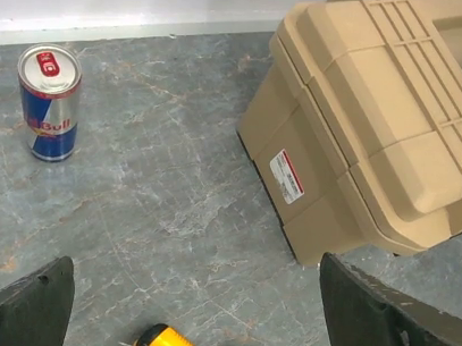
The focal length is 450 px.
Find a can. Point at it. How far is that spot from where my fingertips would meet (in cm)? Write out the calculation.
Where the fingertips would meet: pixel (195, 267), depth ≈ 14.9 cm
Can: pixel (50, 72), depth ≈ 37.8 cm
Forward = object depth − fingertip depth = 37.8 − 14.9 = 22.9 cm
Right of the fingertips ≈ -12.7 cm
Down from the fingertips ≈ -13.6 cm
Straight-line distance = √(forward² + right² + down²) = √(22.9² + (-12.7)² + (-13.6)²) = 29.5 cm
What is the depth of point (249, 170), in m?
0.561
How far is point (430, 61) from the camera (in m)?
0.398
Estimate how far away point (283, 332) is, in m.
0.497
